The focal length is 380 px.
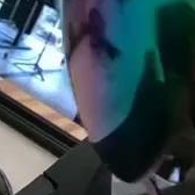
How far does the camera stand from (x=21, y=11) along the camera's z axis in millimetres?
3729

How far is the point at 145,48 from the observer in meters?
0.072

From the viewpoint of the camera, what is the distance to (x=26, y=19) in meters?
3.725

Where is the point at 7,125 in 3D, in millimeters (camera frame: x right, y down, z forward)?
(-147, 46, 630)

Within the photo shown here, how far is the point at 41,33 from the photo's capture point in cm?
373.6

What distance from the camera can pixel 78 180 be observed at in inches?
2.90

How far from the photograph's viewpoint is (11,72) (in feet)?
10.794

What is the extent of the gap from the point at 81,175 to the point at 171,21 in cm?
3.5

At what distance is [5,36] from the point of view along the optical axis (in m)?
3.784

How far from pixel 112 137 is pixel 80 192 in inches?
0.65

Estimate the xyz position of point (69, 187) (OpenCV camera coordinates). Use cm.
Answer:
(-0.5, 1.7, 7.1)

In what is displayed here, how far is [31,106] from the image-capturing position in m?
0.724

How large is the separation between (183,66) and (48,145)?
56.3cm

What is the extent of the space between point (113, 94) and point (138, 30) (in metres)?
0.015

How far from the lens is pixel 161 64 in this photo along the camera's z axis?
2.88 inches

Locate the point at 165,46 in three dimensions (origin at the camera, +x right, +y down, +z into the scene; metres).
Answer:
(0.013, -0.010, 0.071)

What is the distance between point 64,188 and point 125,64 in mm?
26
